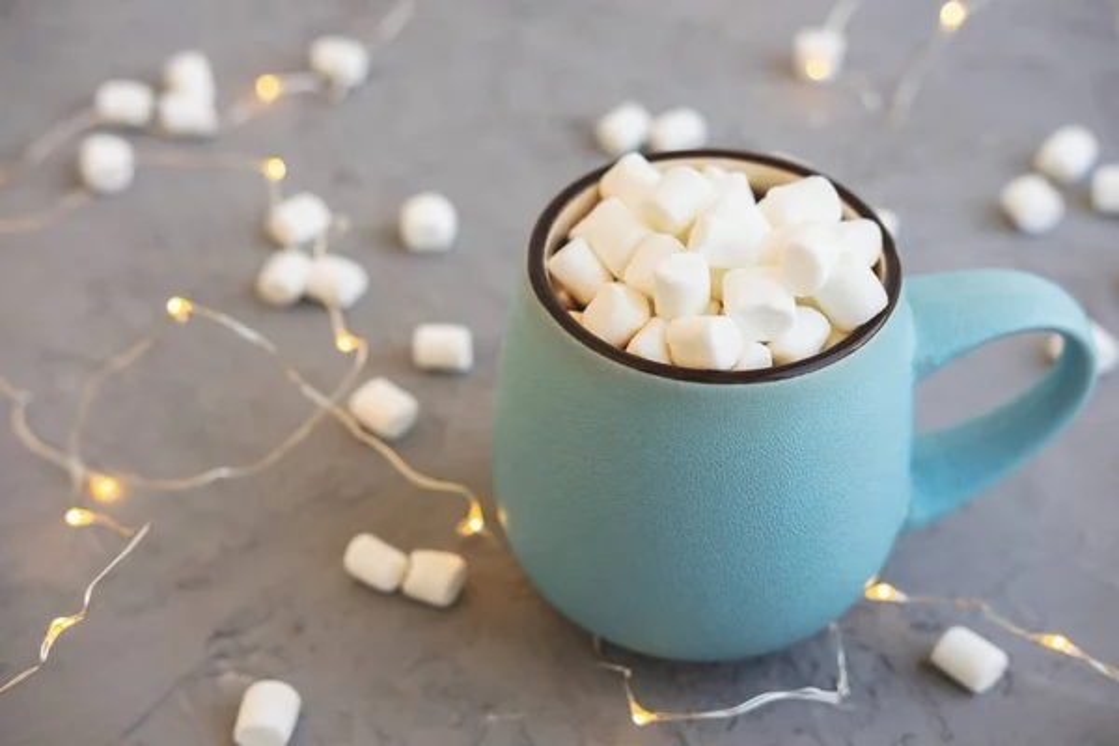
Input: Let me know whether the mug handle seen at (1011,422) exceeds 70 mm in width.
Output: no
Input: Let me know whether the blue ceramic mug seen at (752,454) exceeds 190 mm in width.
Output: no
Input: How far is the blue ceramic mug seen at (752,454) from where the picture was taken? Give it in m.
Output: approx. 0.403 m
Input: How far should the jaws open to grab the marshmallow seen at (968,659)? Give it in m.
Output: approx. 0.012 m
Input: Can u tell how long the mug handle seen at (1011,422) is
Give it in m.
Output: approx. 0.059 m
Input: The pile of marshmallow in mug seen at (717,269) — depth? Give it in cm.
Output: approx. 41.7 cm
